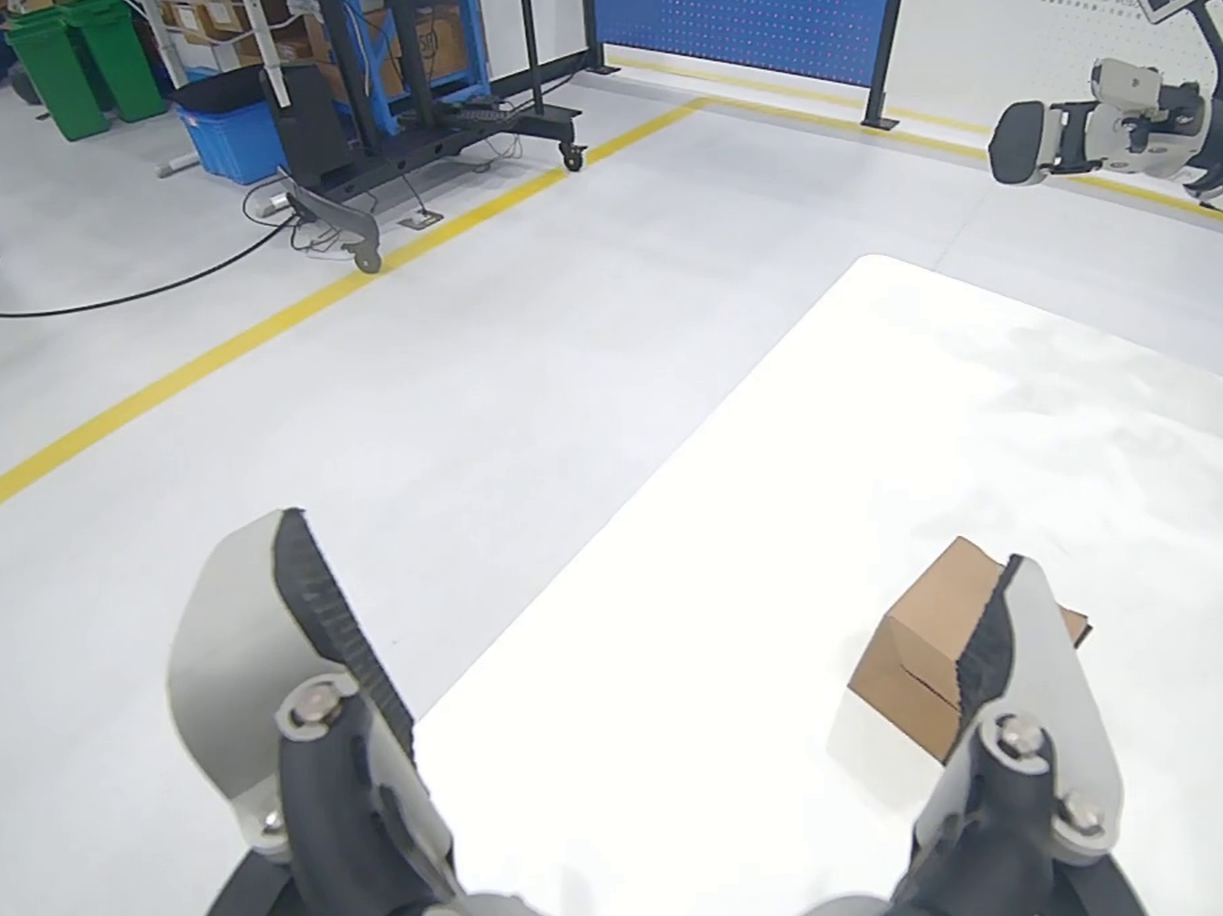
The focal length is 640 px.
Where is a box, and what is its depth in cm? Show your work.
Position in the image: (904, 675)
Edge pixels: (895, 723), (985, 554)
Size in pixels = √((985 - 895)² + (723 - 554)²) = 191 px
True size ≈ 10.8 cm
Depth = focal length · true size / size in pixels = 640 · 10.8 / 191 = 36.2 cm
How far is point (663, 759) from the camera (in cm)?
34.8
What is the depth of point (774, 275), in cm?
193.4
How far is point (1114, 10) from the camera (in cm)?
215.3
